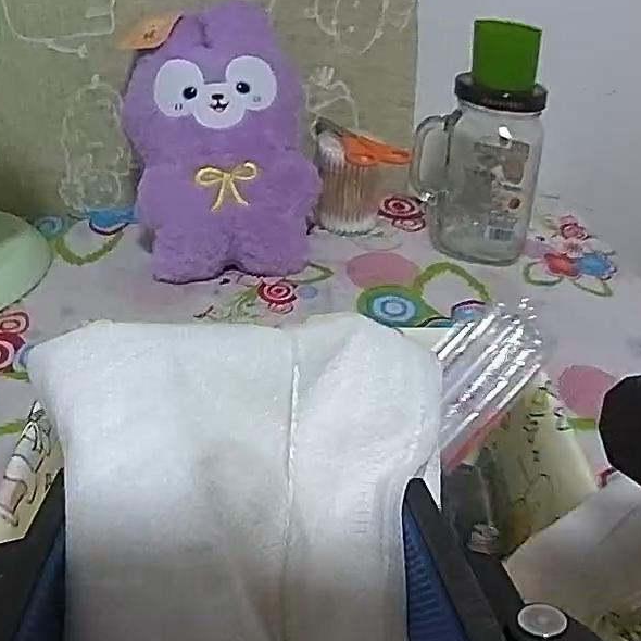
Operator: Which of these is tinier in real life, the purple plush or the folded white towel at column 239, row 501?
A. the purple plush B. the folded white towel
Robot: B. the folded white towel
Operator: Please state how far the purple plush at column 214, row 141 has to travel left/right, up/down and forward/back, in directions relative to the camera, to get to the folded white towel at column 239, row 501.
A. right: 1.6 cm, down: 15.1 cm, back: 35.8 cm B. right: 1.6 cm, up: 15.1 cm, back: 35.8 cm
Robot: A. right: 1.6 cm, down: 15.1 cm, back: 35.8 cm
